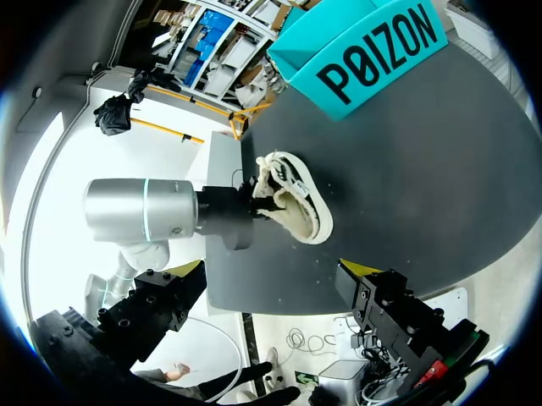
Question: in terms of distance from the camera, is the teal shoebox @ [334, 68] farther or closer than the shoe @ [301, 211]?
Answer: closer

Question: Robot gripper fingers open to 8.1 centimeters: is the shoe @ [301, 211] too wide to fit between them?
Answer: yes

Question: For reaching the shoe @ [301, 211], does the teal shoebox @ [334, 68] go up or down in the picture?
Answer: down

